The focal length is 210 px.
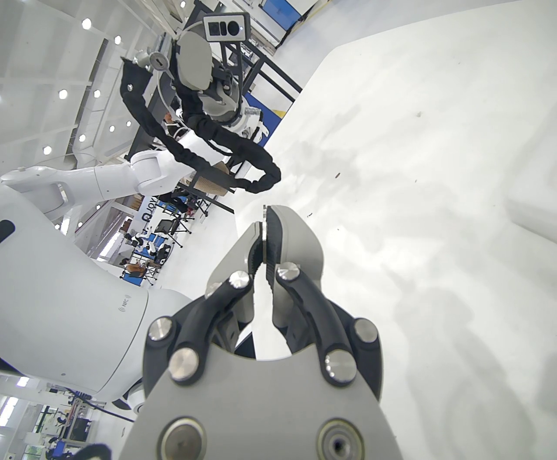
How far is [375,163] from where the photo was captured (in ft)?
0.964

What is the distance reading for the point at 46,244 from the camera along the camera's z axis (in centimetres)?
33.9

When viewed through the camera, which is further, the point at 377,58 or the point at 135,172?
the point at 135,172

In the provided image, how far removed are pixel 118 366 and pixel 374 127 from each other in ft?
1.953

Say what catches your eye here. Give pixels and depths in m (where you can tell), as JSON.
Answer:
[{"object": "thin silvery metal key", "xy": [263, 215]}, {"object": "desk", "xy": [434, 131], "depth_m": 0.236}, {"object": "cable lock", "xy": [261, 182]}]

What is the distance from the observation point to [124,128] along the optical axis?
5534 millimetres

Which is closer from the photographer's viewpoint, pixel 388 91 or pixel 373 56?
pixel 388 91

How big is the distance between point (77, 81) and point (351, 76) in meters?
5.903

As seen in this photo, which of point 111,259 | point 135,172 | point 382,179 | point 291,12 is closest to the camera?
point 382,179

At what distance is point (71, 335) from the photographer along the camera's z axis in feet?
1.024

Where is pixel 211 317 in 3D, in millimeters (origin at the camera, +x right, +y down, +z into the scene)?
(-20, 34, 71)

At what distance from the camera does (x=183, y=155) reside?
0.281 metres

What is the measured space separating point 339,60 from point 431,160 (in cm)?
49.7

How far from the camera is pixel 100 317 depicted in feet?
1.138

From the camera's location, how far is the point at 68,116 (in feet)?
13.712

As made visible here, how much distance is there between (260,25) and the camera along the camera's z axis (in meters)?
4.489

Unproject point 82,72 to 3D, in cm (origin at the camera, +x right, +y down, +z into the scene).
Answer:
(-381.3, -297.4, 390.4)

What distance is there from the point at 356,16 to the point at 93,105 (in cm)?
574.3
